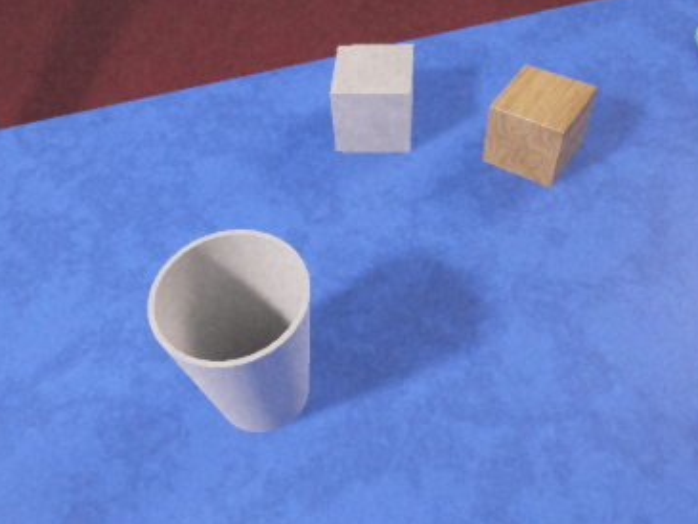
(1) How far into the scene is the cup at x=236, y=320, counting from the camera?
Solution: about 392 mm
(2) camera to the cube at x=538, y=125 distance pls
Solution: about 453 mm
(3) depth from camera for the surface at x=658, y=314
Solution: about 421 mm
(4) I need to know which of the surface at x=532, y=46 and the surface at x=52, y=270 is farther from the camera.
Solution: the surface at x=532, y=46
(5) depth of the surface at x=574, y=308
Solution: about 427 mm
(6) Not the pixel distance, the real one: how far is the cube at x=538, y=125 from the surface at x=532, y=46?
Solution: about 168 mm
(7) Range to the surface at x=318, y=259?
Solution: about 463 mm
